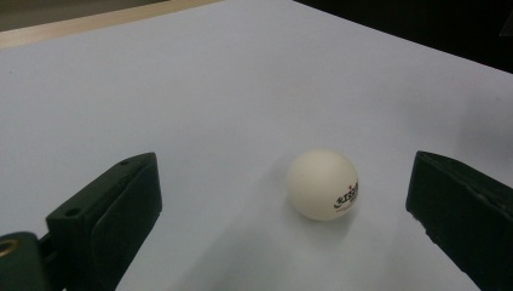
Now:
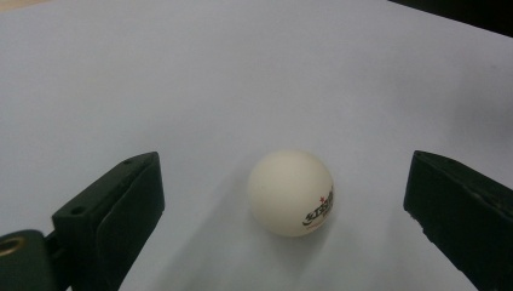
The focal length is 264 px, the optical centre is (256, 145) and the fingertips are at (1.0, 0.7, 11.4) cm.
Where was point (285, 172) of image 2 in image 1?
[320, 164]
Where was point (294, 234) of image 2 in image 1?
[325, 218]
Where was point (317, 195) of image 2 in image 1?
[346, 184]
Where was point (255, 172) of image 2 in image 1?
[293, 167]
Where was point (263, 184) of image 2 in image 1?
[302, 173]
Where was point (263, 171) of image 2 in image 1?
[300, 164]
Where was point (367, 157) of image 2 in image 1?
[383, 165]
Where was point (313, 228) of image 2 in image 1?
[342, 212]
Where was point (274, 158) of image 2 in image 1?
[308, 155]
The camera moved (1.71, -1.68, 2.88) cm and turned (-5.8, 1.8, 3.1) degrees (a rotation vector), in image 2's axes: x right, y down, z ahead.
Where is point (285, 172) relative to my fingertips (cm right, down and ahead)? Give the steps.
Same point in image 1: (320, 164)
Lens distortion: small
Without the rotation = (320, 164) rotated by (5.8, -1.8, -3.1) degrees = (311, 134)
Shift in y = 134 - 172 = -38 px
Pixels from centre = 134 - 145 = -11 px
Depth = (focal length × move down - pixels from centre × move ahead) / shift = (264 × (-1.68) - (-11) × 2.88) / (-38) = (-443.52 - (-31.68)) / (-38) = -411.84 / (-38) = 10.8 cm
Right of the camera = (x - centre x) × depth / focal length = (285 - 256) × 10.8 / 264 = 1.2 cm
Down from the camera = (y - centre y) × depth / focal length = (172 - 145) × 10.8 / 264 = 1.1 cm
Offset = (right, down, depth) - fingertips = (1.2, 1.1, 10.8) - (1.0, 0.7, 11.4) = (0.2, 0.4, -0.6) cm
Is that point where the fingertips would close? yes
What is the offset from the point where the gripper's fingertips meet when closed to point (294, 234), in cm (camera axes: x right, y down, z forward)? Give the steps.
Same point in image 1: (325, 218)
Lens distortion: small
Without the rotation = (325, 218) rotated by (5.8, -1.8, -3.1) degrees = (318, 186)
Shift in y = 186 - 234 = -48 px
Pixels from centre = 186 - 145 = 41 px
Depth = (focal length × move down - pixels from centre × move ahead) / shift = (264 × (-1.68) - 41 × 2.88) / (-48) = (-443.52 - 118.08) / (-48) = -561.6 / (-48) = 11.7 cm
Right of the camera = (x - centre x) × depth / focal length = (294 - 256) × 11.7 / 264 = 1.7 cm
Down from the camera = (y - centre y) × depth / focal length = (234 - 145) × 11.7 / 264 = 3.9 cm
Offset = (right, down, depth) - fingertips = (1.7, 3.9, 11.7) - (1.0, 0.7, 11.4) = (0.7, 3.2, 0.3) cm
Is that point where the fingertips would close? no
